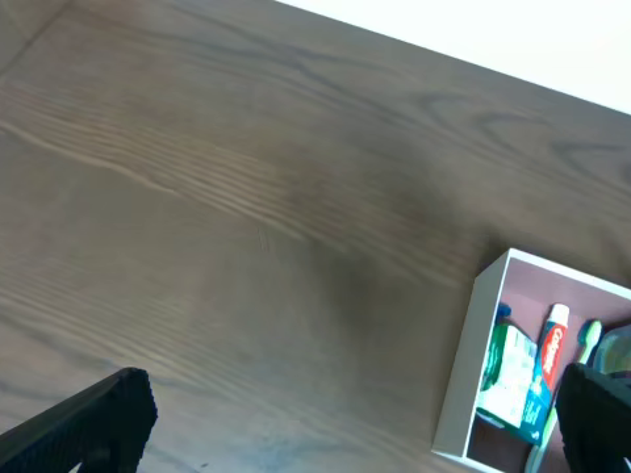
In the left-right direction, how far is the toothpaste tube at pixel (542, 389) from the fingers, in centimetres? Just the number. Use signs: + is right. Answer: 19.6
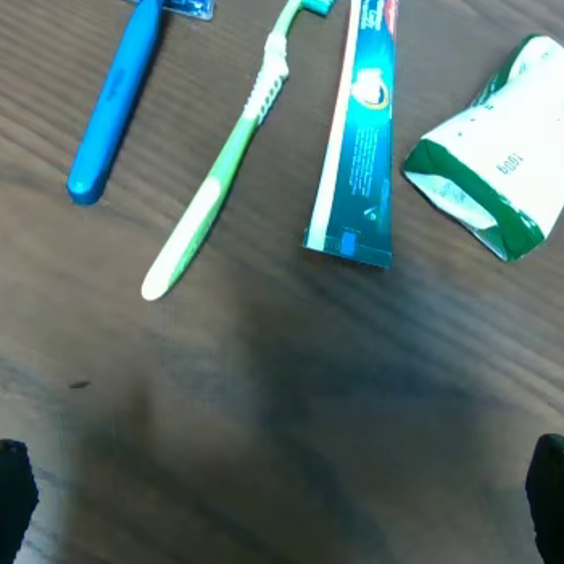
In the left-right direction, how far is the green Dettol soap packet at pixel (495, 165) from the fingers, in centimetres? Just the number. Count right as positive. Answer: 8.1
